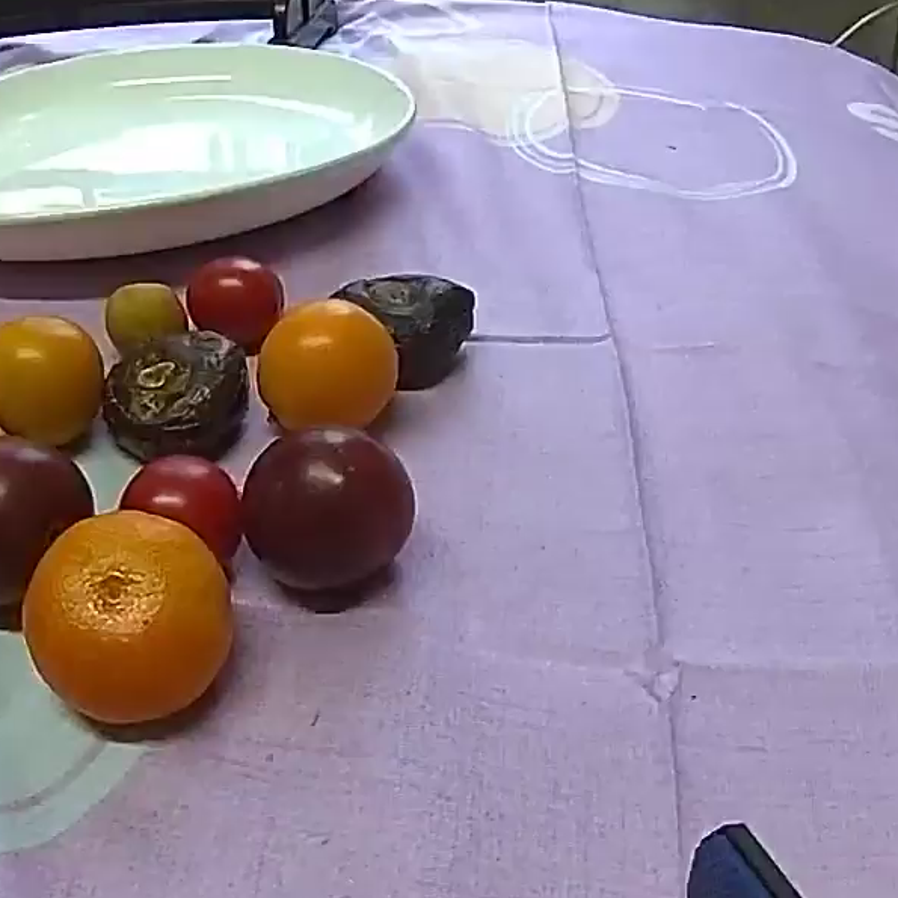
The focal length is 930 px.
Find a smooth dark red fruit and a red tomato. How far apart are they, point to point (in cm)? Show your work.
Smooth dark red fruit: at (328, 498), depth: about 19.8 cm
Red tomato: at (193, 492), depth: about 21.1 cm
Gap across the image: about 3.1 cm
Depth gap = 21.1 - 19.8 = 1.3 cm
Total distance = sqrt(gap across the image^2 + depth gap^2) = sqrt(3.1^2 + 1.3^2) = 3.4 cm
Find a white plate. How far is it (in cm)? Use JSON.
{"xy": [160, 144], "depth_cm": 42.0}
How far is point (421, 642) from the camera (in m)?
0.205
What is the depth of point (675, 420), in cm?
25.8
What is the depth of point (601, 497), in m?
0.237
